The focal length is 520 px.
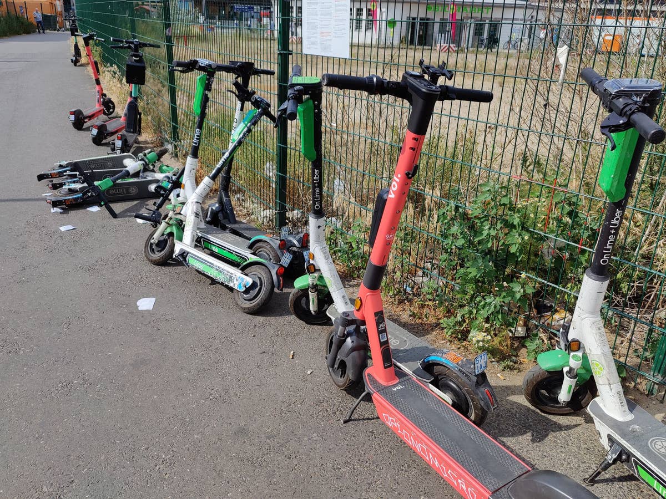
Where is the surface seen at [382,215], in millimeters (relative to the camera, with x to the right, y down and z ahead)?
(270, -188, 2854)

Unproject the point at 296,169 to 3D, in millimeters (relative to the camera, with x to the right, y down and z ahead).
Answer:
(-414, -907, 5902)

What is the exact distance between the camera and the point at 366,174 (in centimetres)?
479

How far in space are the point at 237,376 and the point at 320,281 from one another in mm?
904

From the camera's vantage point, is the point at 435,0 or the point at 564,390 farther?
the point at 435,0

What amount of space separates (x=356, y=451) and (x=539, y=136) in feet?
7.44

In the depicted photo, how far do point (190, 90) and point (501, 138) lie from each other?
4586 mm

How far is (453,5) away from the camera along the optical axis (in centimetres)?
358

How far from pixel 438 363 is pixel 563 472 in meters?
0.86

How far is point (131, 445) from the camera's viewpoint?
9.70 feet

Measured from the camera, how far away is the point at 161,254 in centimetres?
511

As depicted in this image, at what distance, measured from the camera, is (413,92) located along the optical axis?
2.57 meters

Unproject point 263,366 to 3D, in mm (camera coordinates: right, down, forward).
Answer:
(-494, 839, 3703)

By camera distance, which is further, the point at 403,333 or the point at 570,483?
the point at 403,333

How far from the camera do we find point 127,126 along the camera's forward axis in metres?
8.25

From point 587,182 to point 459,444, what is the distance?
8.97 feet

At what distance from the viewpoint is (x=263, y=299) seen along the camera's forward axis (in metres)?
4.22

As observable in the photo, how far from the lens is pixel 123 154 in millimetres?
7332

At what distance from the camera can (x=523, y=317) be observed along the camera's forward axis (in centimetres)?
373

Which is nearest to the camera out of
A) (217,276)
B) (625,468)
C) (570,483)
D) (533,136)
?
(570,483)

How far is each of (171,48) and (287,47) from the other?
3548 millimetres

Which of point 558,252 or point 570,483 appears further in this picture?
point 558,252

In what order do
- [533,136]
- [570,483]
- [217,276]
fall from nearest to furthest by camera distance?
[570,483] < [217,276] < [533,136]
